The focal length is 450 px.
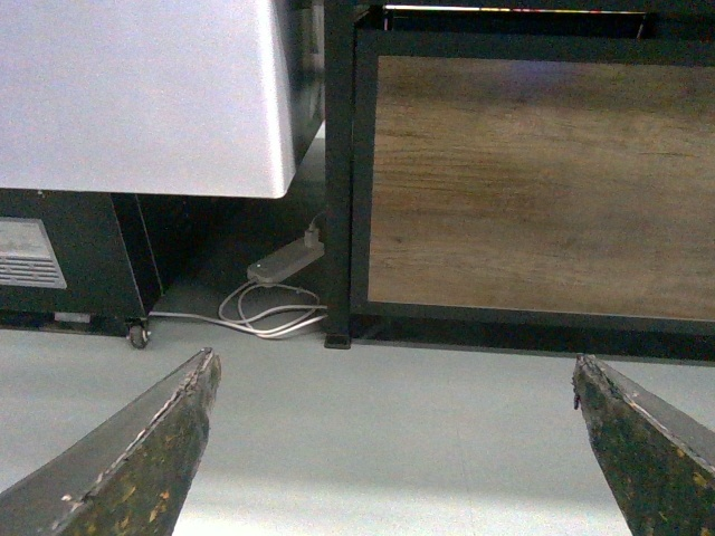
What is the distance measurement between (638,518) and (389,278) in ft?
2.347

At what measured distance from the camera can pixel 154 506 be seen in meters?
0.075

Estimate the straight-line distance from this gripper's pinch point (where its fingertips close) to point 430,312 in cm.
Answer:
72.5

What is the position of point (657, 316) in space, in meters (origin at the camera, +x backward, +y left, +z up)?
(-0.783, -0.534, -0.079)

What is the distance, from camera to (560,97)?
609mm

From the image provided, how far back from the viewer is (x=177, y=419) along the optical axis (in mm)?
79

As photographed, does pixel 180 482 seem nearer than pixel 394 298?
Yes

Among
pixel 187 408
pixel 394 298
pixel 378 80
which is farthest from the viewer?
pixel 394 298

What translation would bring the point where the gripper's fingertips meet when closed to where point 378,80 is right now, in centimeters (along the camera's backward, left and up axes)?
(-51.6, -2.1, 28.8)

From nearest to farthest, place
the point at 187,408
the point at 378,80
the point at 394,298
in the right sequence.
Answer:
the point at 187,408 < the point at 378,80 < the point at 394,298

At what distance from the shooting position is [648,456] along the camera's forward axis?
3.02 inches

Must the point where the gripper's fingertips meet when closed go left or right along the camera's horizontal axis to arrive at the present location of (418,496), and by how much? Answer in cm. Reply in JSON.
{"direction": "right", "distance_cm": 8.3}

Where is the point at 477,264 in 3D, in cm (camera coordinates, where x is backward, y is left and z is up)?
(-76.0, -20.6, 1.4)

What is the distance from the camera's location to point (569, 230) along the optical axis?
0.713 meters

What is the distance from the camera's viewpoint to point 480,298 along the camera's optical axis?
79.6 centimetres

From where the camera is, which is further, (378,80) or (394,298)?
(394,298)

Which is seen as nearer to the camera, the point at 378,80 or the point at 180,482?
the point at 180,482

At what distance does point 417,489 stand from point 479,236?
1.337ft

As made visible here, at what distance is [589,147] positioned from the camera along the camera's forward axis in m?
0.641

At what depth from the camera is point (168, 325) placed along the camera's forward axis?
0.908 meters

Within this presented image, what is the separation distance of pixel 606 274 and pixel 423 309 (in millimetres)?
314

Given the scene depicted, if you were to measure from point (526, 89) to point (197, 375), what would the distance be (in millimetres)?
644

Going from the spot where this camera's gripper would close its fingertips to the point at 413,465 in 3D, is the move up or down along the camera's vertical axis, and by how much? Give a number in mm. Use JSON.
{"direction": "down", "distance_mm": 282}

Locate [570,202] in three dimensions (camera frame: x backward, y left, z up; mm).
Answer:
(-687, -331, 108)

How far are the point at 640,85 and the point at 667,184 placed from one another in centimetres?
16.2

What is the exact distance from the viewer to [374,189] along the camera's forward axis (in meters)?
0.705
